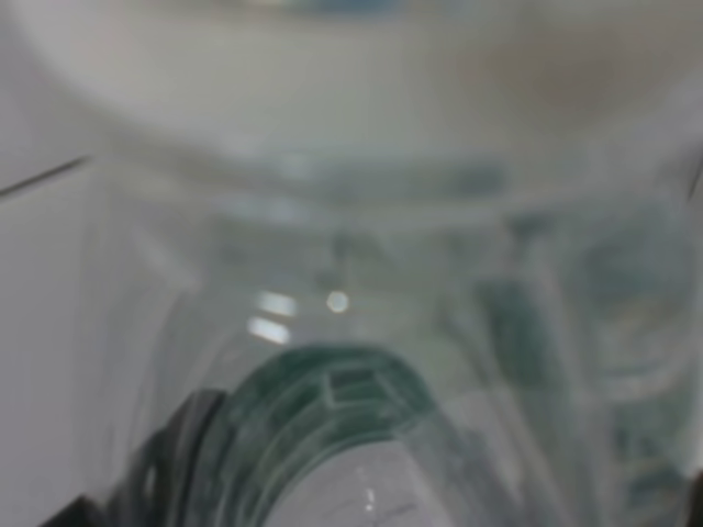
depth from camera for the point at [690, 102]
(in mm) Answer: Roughly 257 mm.
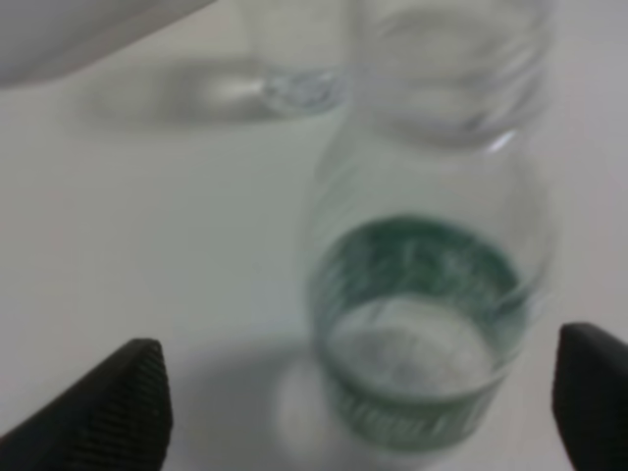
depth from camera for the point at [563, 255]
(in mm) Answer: Roughly 253 mm.
